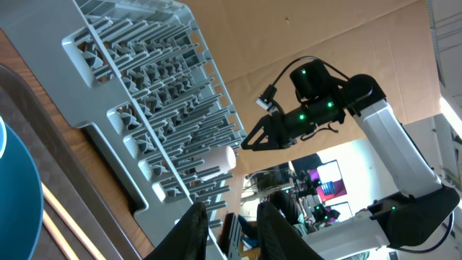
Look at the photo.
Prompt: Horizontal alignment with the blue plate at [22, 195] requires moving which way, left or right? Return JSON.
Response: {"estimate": "left"}

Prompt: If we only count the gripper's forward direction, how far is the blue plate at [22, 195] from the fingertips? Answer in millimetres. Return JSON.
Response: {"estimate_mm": 87}

